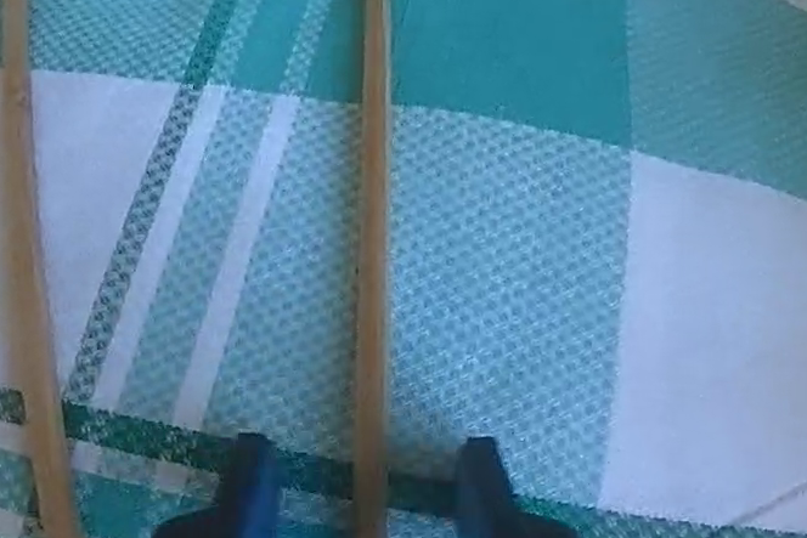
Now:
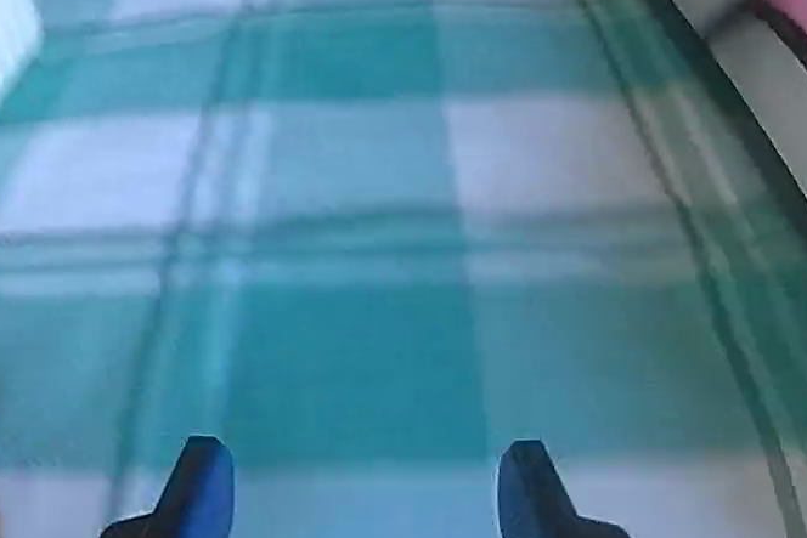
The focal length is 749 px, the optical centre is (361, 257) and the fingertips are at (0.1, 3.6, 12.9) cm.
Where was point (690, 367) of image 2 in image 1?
out of view
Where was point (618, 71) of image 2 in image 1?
out of view
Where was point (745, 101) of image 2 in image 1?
out of view
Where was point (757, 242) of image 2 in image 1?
out of view
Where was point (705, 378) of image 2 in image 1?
out of view
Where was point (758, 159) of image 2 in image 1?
out of view
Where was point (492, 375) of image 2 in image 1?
[638, 57]
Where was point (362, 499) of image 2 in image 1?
[474, 155]
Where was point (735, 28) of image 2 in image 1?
out of view
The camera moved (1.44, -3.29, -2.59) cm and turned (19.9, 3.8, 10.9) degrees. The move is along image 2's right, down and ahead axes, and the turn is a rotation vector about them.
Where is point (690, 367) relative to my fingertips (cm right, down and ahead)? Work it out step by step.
Match in image 1: out of view, so can't triangulate
Estimated depth: about 20.4 cm
Right of the camera: about 9.7 cm
Down from the camera: about 3.3 cm
From the fingertips = (right, down, depth) - fingertips = (9.7, 3.3, 20.4) - (0.1, 3.6, 12.9) = (9.6, -0.3, 7.5) cm
Would the fingertips close on that exact spot? no
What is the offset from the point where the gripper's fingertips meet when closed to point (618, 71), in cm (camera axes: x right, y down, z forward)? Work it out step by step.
Match in image 1: out of view, so can't triangulate
Estimated depth: about 31.8 cm
Right of the camera: about 11.6 cm
Down from the camera: about -8.5 cm
From the fingertips = (right, down, depth) - fingertips = (11.6, -8.5, 31.8) - (0.1, 3.6, 12.9) = (11.5, -12.1, 18.9) cm
Would the fingertips close on that exact spot? no
